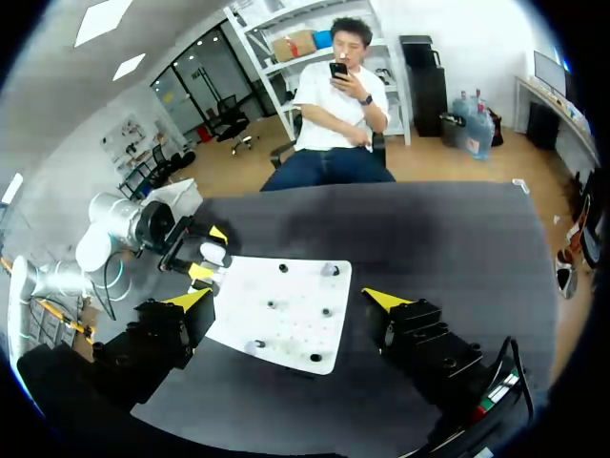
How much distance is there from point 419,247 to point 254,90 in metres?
3.965

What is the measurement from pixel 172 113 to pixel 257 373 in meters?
5.536

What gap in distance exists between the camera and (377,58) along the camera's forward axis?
136.7cm

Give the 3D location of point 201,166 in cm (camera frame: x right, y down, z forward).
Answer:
(-162.2, -98.6, 319.7)

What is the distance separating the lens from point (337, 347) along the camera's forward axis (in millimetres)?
208

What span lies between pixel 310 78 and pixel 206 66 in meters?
3.640

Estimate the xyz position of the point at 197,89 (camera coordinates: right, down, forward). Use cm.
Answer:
(-207.8, -288.4, 330.0)

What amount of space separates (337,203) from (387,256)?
0.144 m

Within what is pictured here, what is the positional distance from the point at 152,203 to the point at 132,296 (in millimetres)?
345

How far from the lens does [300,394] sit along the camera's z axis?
0.180m

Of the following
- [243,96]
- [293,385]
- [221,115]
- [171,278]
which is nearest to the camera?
[293,385]

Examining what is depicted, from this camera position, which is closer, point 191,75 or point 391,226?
point 391,226

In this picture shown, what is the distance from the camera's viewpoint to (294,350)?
220 mm

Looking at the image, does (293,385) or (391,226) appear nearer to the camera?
(293,385)

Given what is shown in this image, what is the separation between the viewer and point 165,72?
2.948 meters

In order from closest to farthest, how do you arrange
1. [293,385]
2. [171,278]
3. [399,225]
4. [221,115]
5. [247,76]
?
[293,385], [399,225], [171,278], [221,115], [247,76]

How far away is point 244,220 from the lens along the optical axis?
0.444 metres

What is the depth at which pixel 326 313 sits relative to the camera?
0.235 metres

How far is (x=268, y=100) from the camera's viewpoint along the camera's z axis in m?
3.324

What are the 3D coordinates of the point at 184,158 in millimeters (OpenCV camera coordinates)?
(-2248, -1309, 3571)

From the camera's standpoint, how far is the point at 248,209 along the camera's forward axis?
0.466 meters

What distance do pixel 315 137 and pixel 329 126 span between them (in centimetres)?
9.8

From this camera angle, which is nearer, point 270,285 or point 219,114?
point 270,285
